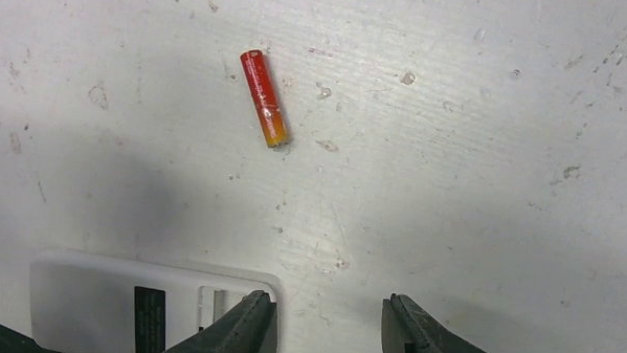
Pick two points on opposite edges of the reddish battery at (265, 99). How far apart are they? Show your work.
Physical size ~ 4.3 cm
Opposite edges: (250, 51), (279, 145)
Apparent size = sqrt((279 - 250)**2 + (145 - 51)**2) = 98 px
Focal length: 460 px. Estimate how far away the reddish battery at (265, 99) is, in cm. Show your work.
Distance = focal length * physical size / apparent size = 460 * 4.3 / 98 = 20.2 cm
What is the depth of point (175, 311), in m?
0.22
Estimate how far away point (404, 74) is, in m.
0.19
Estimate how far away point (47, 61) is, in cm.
23.1
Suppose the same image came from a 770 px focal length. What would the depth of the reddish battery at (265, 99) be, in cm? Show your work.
Distance = focal length * physical size / apparent size = 770 * 4.3 / 98 = 33.8 cm
